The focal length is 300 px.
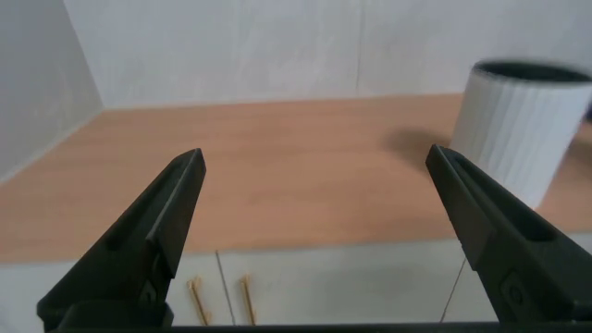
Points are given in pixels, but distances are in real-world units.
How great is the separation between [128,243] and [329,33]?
825 mm

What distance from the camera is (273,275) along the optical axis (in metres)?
0.439

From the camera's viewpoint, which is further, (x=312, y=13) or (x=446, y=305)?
(x=312, y=13)

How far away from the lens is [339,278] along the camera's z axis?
17.81 inches

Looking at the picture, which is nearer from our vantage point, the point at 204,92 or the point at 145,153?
the point at 145,153

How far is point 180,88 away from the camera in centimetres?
84.6

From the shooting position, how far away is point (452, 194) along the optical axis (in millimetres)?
107

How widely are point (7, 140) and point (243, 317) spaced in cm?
55.2

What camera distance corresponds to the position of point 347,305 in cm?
49.7

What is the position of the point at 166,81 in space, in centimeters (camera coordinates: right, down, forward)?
(-35.7, -25.0, 83.4)

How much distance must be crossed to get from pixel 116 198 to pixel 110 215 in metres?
0.046

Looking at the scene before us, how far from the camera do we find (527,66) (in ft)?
1.361

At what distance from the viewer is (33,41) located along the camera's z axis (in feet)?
2.024

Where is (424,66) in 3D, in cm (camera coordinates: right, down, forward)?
(37.8, -30.3, 85.6)

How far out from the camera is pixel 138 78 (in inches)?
32.37

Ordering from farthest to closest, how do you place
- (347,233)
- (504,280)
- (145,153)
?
1. (145,153)
2. (347,233)
3. (504,280)

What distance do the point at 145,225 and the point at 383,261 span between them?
40.7cm

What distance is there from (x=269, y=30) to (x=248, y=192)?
0.505 meters

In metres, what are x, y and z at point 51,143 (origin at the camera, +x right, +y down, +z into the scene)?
(-0.535, -0.060, 0.651)

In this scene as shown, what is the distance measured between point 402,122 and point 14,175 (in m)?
0.802

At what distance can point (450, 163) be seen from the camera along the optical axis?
11.2 cm

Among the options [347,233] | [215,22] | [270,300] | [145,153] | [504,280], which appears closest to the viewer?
[504,280]

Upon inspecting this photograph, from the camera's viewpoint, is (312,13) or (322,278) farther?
(312,13)
